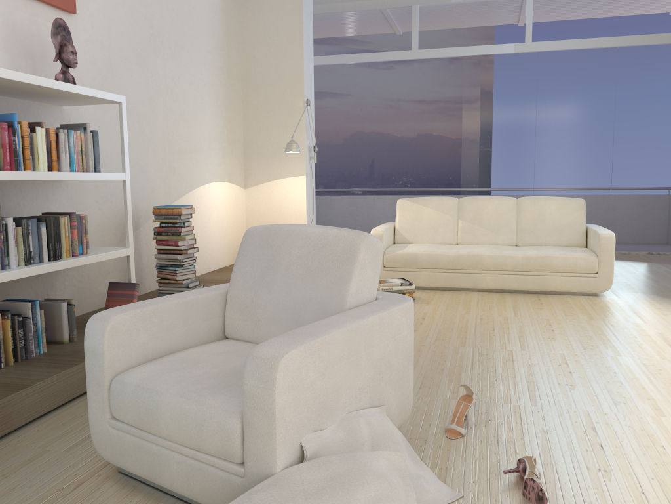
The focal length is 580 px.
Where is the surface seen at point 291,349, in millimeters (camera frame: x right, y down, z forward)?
(-125, 275, 1639)

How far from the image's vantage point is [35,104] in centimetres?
345

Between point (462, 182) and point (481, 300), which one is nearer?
point (481, 300)

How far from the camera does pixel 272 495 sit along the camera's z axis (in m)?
1.54

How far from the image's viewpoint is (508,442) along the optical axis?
2307 millimetres

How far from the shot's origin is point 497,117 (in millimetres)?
8134

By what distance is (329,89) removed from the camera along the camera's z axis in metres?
13.1

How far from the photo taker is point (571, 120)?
7891mm

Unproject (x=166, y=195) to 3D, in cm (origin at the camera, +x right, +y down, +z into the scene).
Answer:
(-142, -47, 488)

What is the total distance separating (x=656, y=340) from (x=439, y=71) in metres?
11.7

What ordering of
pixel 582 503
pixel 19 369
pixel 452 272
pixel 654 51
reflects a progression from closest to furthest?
pixel 582 503 → pixel 19 369 → pixel 452 272 → pixel 654 51

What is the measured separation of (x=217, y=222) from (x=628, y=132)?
18.3ft

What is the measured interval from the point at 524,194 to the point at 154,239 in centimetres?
558

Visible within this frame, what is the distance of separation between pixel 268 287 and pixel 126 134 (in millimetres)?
1811

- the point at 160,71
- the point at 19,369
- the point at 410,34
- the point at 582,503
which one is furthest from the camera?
the point at 410,34

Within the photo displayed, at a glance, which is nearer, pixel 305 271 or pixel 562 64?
pixel 305 271

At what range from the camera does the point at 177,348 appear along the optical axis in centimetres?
229

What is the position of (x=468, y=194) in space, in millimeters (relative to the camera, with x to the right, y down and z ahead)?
(1909, -825, 8362)

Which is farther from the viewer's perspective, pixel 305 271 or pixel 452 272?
pixel 452 272

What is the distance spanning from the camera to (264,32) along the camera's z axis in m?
6.16

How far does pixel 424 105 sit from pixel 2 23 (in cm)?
1192

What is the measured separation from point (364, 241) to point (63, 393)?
1636 mm

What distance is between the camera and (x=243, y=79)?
6284 mm
